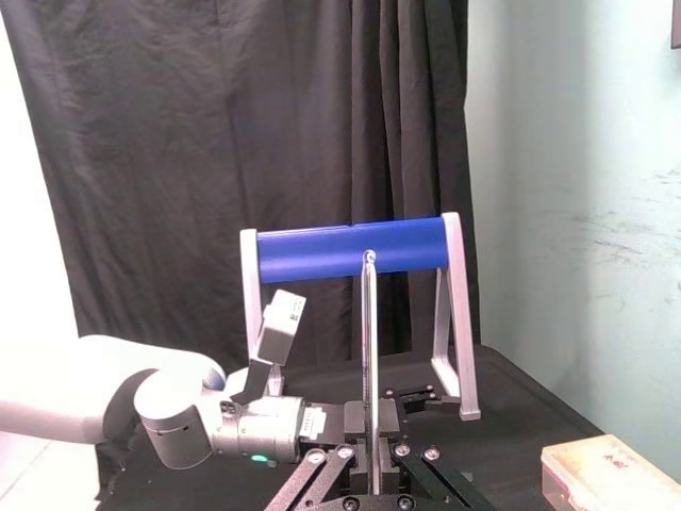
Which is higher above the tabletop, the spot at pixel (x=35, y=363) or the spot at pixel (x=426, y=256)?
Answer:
The spot at pixel (x=426, y=256)
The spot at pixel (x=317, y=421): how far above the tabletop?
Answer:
Approx. 5.1 inches
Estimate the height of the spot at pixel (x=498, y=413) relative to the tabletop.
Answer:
Approx. 0.0 inches
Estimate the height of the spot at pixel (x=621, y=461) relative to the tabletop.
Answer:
Approx. 2.1 inches
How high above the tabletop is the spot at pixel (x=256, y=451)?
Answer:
Approx. 4.5 inches
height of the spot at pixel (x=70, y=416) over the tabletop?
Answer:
Approx. 6.0 inches
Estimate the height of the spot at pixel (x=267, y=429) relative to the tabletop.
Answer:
Approx. 5.3 inches
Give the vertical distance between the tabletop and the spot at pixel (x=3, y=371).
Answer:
Approx. 7.5 inches
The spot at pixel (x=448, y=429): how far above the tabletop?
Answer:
Approx. 0.0 inches
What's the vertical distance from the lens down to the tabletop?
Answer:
Approx. 13.8 inches
